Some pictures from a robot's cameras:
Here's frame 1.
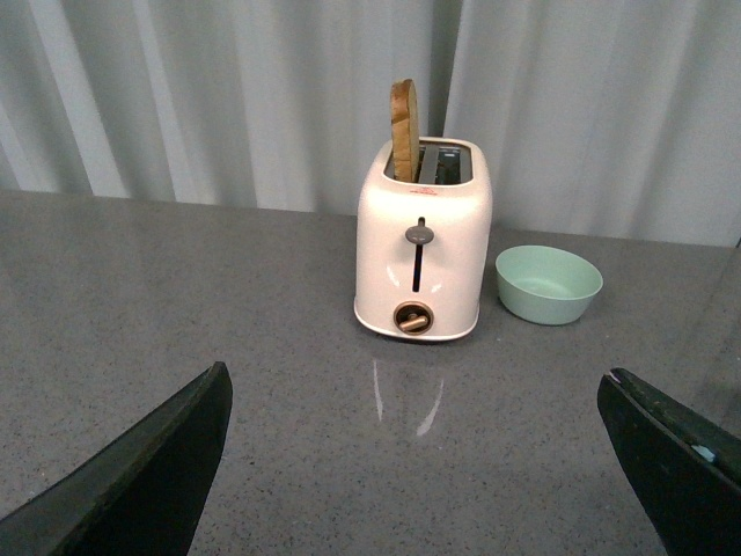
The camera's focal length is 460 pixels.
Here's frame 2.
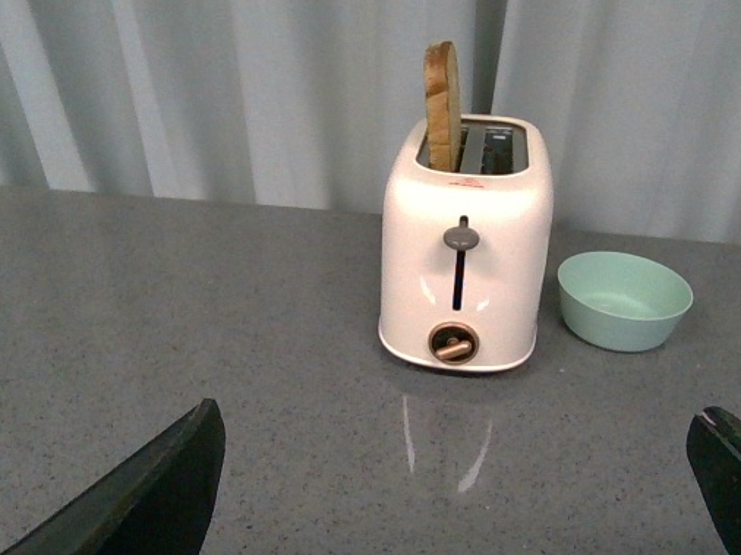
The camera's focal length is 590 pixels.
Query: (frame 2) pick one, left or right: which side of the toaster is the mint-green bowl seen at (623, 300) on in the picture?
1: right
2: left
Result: 1: right
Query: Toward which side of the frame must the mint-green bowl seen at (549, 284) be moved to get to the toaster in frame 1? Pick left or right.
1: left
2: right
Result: 1: left
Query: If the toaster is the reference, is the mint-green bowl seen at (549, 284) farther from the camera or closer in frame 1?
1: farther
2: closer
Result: 1: farther
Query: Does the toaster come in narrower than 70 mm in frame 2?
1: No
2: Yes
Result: 1: No
